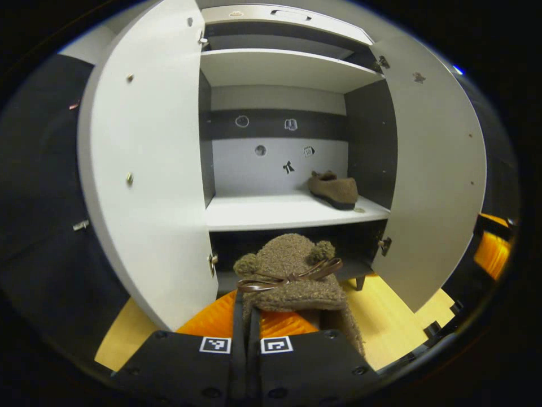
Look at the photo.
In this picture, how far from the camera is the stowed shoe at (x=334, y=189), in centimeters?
45.3
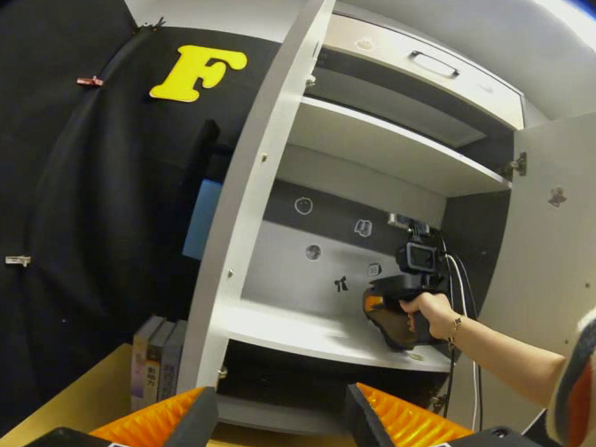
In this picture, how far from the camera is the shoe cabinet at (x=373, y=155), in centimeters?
62.4
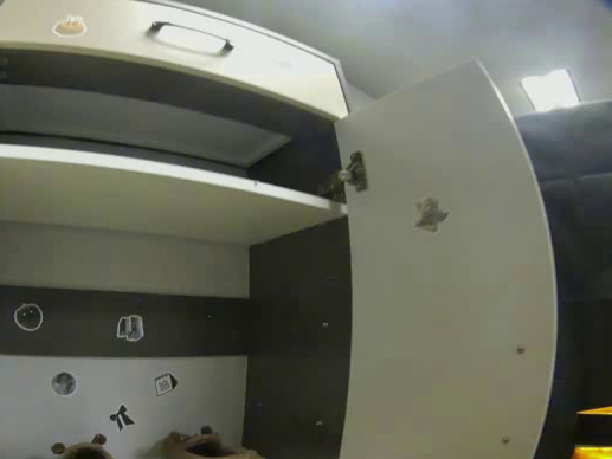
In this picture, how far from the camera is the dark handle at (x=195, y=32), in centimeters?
43.7
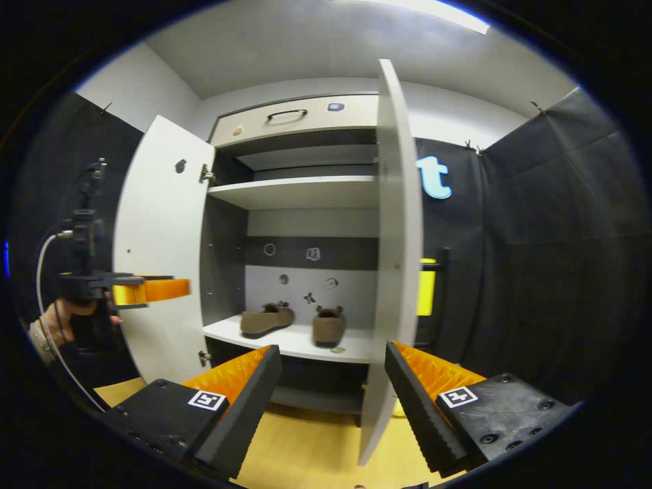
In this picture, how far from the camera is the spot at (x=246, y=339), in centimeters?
47.3
